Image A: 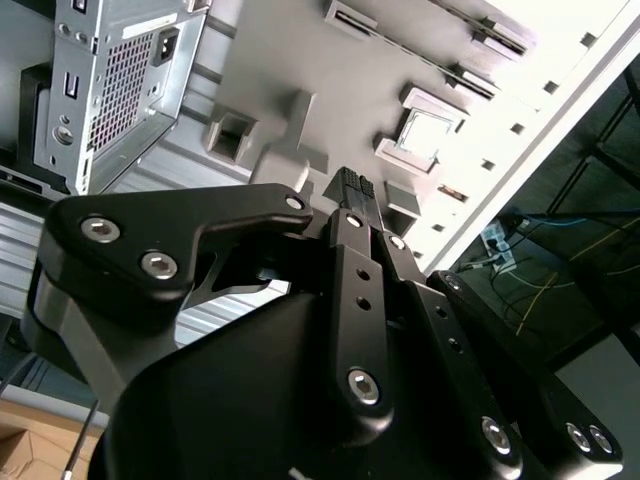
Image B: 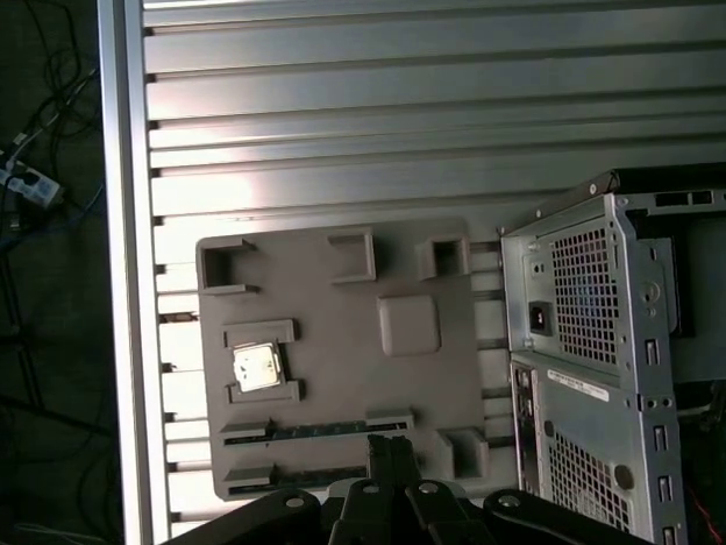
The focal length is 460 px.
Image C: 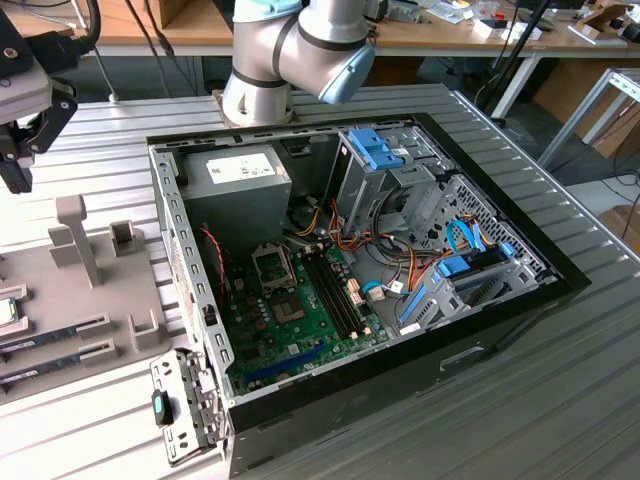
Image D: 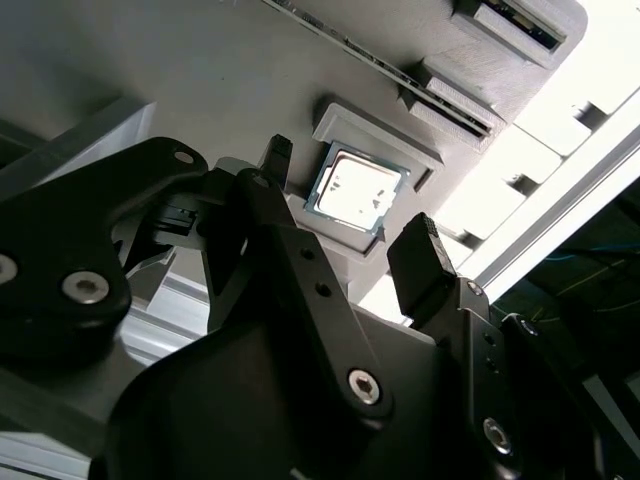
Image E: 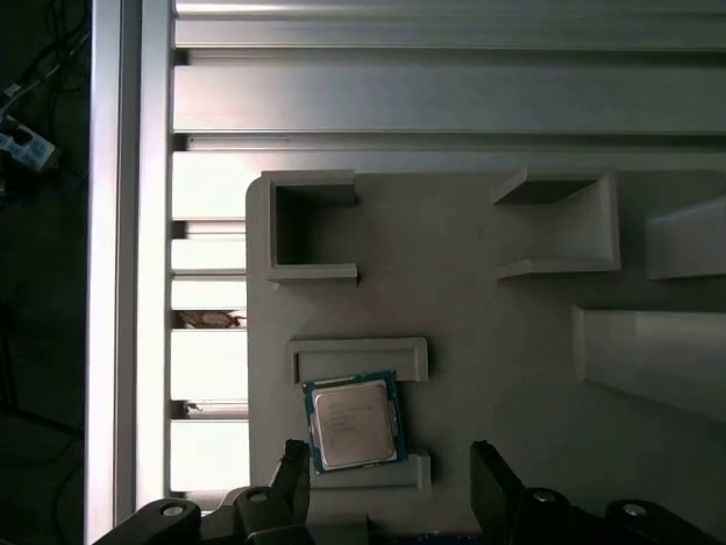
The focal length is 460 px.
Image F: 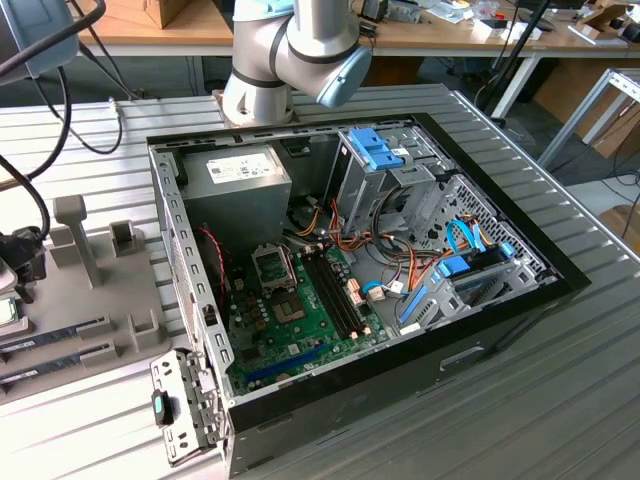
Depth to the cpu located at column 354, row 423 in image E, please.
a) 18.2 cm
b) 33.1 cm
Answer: a) 18.2 cm
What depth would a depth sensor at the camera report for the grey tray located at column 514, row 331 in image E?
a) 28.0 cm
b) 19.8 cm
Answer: b) 19.8 cm
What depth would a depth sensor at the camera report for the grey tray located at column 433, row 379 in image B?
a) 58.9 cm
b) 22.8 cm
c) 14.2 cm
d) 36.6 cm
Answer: d) 36.6 cm
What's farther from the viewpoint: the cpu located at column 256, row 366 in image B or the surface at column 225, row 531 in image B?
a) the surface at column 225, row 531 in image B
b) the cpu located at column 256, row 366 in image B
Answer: b) the cpu located at column 256, row 366 in image B
